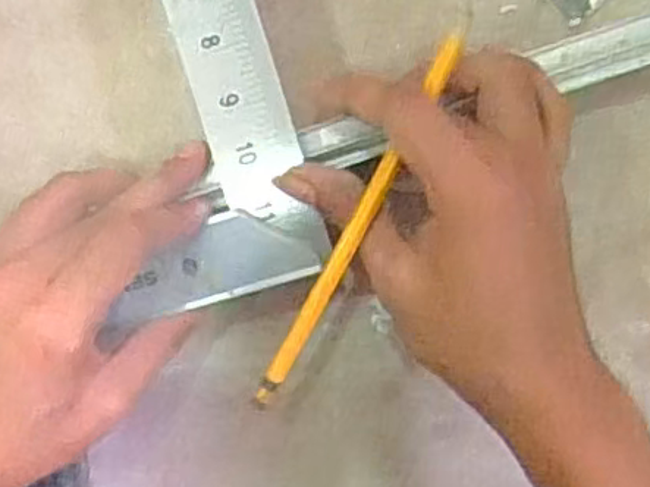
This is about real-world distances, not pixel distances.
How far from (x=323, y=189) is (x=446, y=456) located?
17.1 cm

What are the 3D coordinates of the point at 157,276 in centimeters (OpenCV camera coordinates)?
(-7.3, 1.4, 36.8)

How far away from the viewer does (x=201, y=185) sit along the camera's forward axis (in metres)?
0.36

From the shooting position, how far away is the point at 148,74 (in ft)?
1.32

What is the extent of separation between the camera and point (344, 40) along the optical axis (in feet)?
1.30

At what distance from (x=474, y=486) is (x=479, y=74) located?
0.22m

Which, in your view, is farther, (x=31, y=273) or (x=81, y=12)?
(x=81, y=12)

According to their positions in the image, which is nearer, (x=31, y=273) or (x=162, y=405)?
(x=31, y=273)

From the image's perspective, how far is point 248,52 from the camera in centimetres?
35.0

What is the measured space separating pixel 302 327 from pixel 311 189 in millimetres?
56

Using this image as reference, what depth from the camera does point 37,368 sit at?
11.93 inches

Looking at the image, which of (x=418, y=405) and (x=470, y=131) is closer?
(x=470, y=131)

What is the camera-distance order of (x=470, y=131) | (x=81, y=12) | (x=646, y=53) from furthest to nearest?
(x=81, y=12) → (x=646, y=53) → (x=470, y=131)

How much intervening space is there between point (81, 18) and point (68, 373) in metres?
0.18

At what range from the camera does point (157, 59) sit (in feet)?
1.31

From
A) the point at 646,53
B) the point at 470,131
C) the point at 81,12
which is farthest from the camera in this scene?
the point at 81,12

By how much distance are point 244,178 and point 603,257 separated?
18.4 cm

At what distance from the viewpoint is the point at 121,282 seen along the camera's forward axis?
1.055 feet

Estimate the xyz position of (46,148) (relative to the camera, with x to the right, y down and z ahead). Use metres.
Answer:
(-0.136, -0.046, 0.408)

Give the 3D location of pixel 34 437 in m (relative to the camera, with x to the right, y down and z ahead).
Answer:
(-0.112, 0.075, 0.322)

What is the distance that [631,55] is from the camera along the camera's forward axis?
36.0 centimetres

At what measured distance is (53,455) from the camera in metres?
0.33

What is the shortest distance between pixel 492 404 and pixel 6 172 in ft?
0.83
